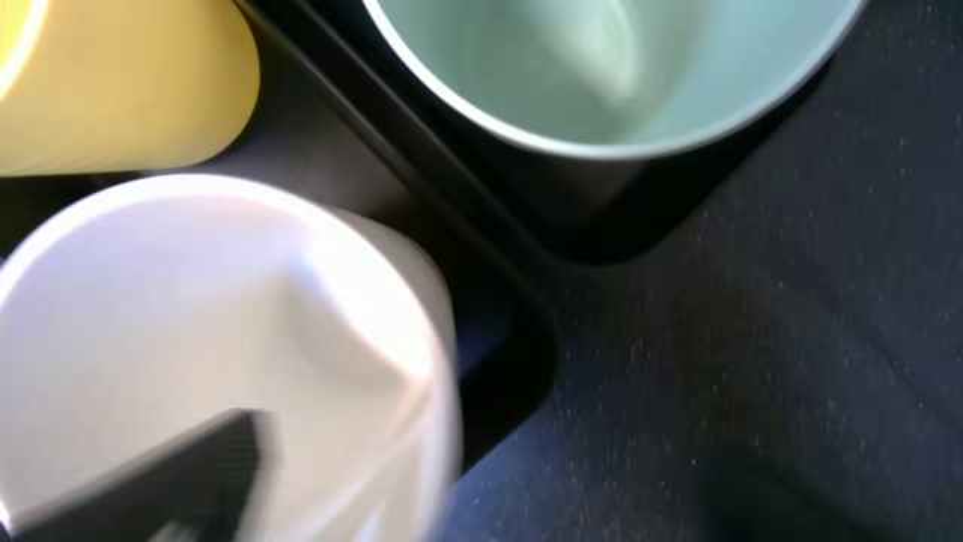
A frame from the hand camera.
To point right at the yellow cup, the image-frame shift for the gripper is up.
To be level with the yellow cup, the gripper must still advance 2 cm.
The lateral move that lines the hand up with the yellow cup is 6 cm left.
